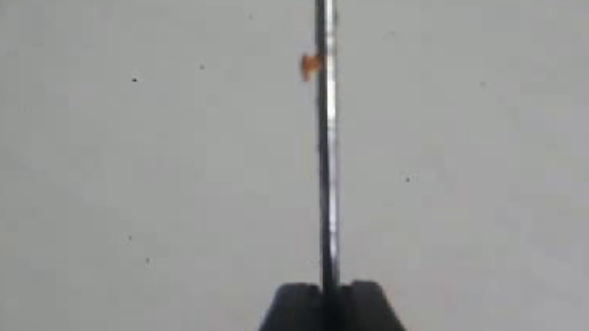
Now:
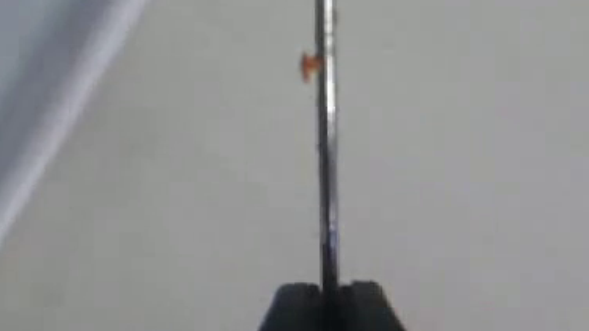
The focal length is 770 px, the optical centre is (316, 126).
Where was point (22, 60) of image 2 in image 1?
out of view
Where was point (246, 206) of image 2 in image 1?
[77, 221]
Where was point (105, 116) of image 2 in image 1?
out of view
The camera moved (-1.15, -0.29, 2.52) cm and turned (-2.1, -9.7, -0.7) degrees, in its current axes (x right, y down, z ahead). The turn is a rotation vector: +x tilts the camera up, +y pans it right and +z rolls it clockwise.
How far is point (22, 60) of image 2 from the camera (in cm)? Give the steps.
In image 1: out of view, so can't triangulate
Estimated depth: about 20.9 cm
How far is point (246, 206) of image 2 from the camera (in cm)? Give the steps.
In image 1: (77, 221)
Lens distortion: small
Without the rotation = (77, 221) rotated by (2.1, 9.7, 0.7) degrees = (214, 187)
Shift in x = 214 - 246 = -32 px
Pixels from centre = 214 - 316 = -102 px
Depth = (focal length * move right - pixels from centre * move ahead) / shift = (770 * (-1.15) - (-102) * 2.52) / (-32) = (-885.5 - (-257.04)) / (-32) = -628.46 / (-32) = 19.6 cm
